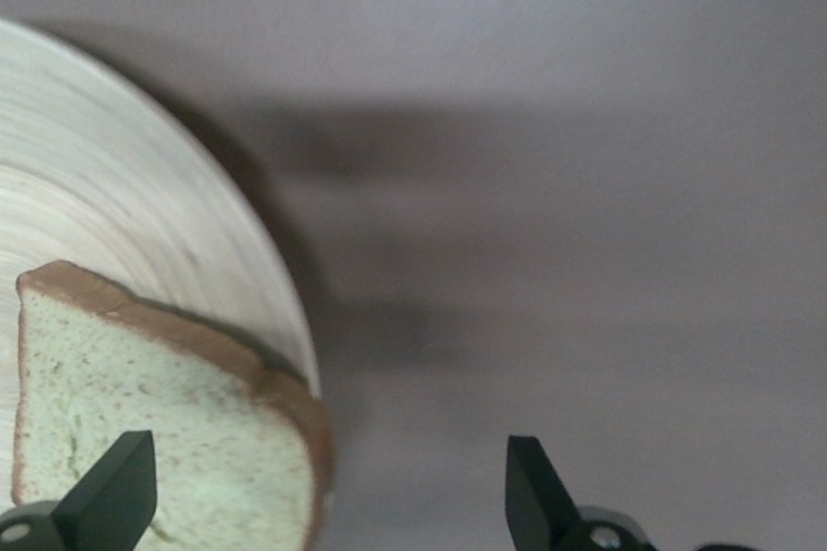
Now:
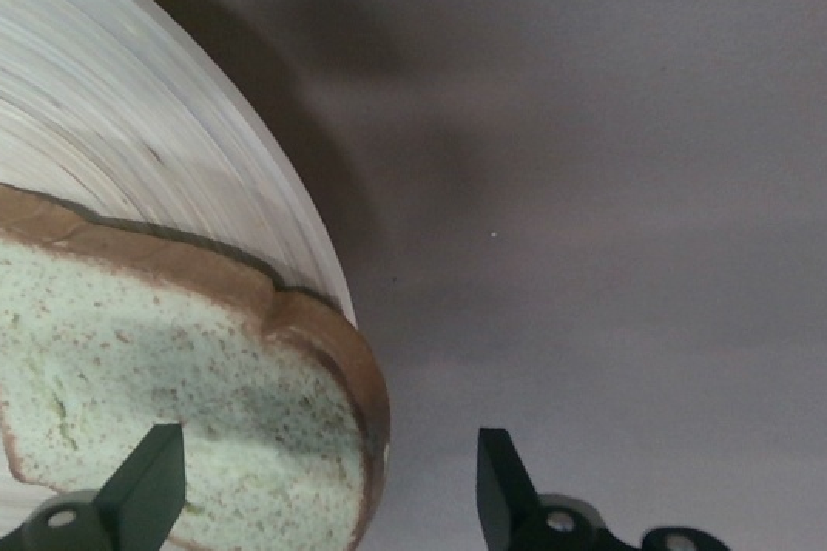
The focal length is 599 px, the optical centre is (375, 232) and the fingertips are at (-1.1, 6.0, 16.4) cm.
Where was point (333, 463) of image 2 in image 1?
[289, 502]
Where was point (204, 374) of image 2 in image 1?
[202, 424]
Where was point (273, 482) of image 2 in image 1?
[239, 516]
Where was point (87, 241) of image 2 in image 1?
[131, 314]
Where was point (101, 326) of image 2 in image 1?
[128, 379]
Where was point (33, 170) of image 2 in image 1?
[94, 255]
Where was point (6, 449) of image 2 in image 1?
[13, 475]
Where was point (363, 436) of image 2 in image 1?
[315, 481]
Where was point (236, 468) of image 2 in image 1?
[212, 503]
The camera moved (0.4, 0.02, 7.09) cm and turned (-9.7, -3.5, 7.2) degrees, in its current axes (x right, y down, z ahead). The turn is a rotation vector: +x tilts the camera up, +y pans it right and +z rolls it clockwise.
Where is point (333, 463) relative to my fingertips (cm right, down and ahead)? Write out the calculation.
Same point in image 1: (289, 502)
Lens distortion: small
Corrected for the turn = (289, 502) rotated by (9.7, 3.5, -7.2) degrees = (356, 392)
Disparity in y = 392 - 463 = -71 px
Pixels from centre = 392 - 232 = 160 px
Depth = (focal length * move down - pixels from centre * move ahead) / disparity = (599 * 0.02 - 160 * 7.09) / (-71) = (11.98 - 1134.4) / (-71) = -1122.42 / (-71) = 15.8 cm
Right of the camera = (x - centre x) * depth / focal length = (333 - 375) * 15.8 / 599 = -1.1 cm
Down from the camera = (y - centre y) * depth / focal length = (463 - 232) * 15.8 / 599 = 6.1 cm
From the fingertips = (right, down, depth) - fingertips = (-1.1, 6.1, 15.8) - (-1.1, 6.0, 16.4) = (0.0, 0.1, -0.6) cm
Between the fingers? yes
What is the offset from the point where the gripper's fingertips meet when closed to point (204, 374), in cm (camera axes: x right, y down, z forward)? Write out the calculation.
Same point in image 1: (202, 424)
Lens distortion: small
Corrected for the turn = (202, 424) rotated by (9.7, 3.5, -7.2) degrees = (265, 332)
Disparity in x = 265 - 204 = 61 px
Pixels from centre = 265 - 375 = -110 px
Depth = (focal length * move right - pixels from centre * move ahead) / disparity = (599 * 0.4 - (-110) * 7.09) / 61 = (239.6 - (-779.9)) / 61 = 1019.5 / 61 = 16.7 cm
Right of the camera = (x - centre x) * depth / focal length = (204 - 375) * 16.7 / 599 = -4.8 cm
Down from the camera = (y - centre y) * depth / focal length = (374 - 232) * 16.7 / 599 = 4.0 cm
From the fingertips = (right, down, depth) - fingertips = (-4.8, 4.0, 16.7) - (-1.1, 6.0, 16.4) = (-3.7, -2.0, 0.3) cm
Between the fingers? no
